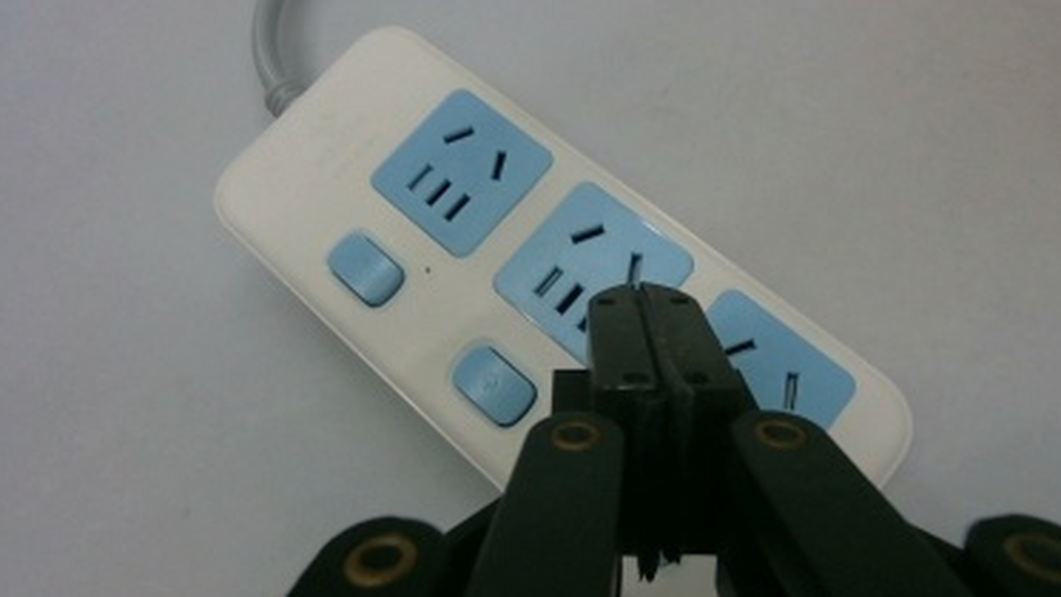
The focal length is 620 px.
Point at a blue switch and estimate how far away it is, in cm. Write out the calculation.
Position in the image: (490, 382)
Edges: (465, 356), (524, 414)
Size in pixels = √((524 - 465)² + (414 - 356)²) = 83 px
Physical size ≈ 1.8 cm
Depth = focal length × physical size / size in pixels = 620 × 1.8 / 83 = 13.4 cm
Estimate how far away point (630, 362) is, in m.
0.086
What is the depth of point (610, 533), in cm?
5.7
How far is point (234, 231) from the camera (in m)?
0.152
